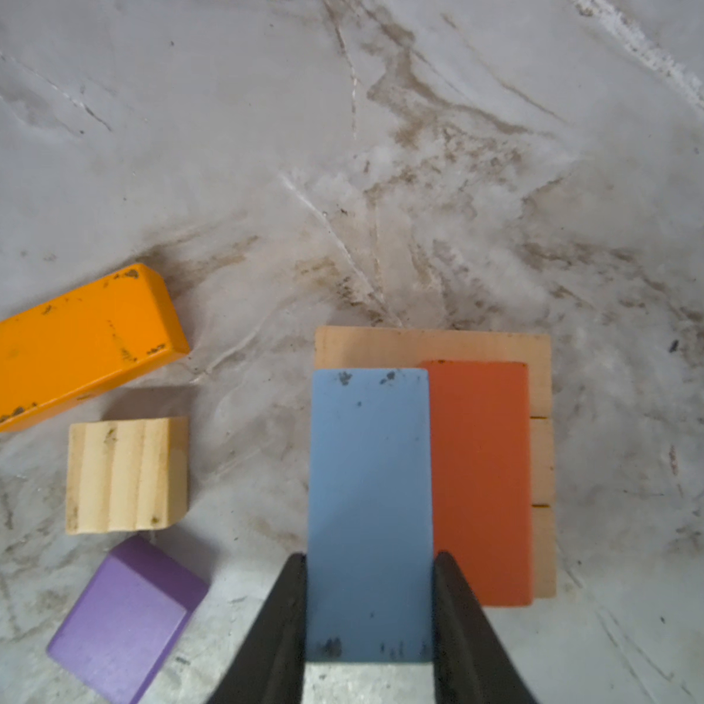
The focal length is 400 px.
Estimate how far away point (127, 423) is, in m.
0.117
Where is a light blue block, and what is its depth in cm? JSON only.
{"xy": [368, 487], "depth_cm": 9.1}
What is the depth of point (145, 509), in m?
0.115
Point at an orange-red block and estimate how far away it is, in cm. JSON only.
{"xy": [480, 476], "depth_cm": 10.6}
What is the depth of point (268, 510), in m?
0.130
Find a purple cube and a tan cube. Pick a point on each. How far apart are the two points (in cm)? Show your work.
Purple cube: at (127, 615), depth ~ 11.1 cm
Tan cube: at (127, 476), depth ~ 11.6 cm
Gap in the image plane ~ 3.5 cm
Depth gap = 11.6 - 11.1 = 0.5 cm
Total distance = sqrt(gap in the image plane**2 + depth gap**2) = sqrt(3.5**2 + 0.5**2) = 3.5 cm
